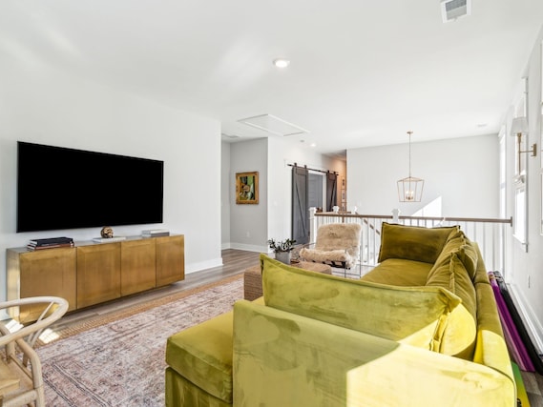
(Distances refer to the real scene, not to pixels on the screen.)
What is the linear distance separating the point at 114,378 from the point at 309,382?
1516 mm

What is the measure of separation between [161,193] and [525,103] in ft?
14.7

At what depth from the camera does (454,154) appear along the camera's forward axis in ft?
21.0

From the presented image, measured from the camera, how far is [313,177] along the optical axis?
8.32 m

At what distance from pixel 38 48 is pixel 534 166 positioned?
15.3 feet

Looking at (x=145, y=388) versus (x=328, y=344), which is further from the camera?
(x=145, y=388)

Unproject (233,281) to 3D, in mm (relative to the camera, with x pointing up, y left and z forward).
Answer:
(-1098, 526, 4049)

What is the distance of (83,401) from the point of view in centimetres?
170

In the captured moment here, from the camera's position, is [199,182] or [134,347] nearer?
[134,347]

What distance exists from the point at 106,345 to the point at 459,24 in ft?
12.5

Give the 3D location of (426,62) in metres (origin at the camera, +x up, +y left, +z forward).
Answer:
(1.44, -1.58, 2.87)

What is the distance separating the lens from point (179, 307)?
10.2ft

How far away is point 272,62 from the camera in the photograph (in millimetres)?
2933

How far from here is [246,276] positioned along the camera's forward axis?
2827 mm

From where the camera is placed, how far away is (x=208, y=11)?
7.20 feet

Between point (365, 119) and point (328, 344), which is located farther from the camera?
point (365, 119)

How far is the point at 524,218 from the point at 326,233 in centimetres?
230

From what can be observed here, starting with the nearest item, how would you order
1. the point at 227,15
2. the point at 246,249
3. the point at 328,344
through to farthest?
the point at 328,344
the point at 227,15
the point at 246,249

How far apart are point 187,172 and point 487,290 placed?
412 centimetres

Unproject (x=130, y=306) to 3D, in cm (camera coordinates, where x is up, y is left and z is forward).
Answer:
(-113, 153, 320)

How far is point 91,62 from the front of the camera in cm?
299

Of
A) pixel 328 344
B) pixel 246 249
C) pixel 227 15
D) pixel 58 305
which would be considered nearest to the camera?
pixel 328 344

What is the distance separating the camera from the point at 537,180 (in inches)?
93.2
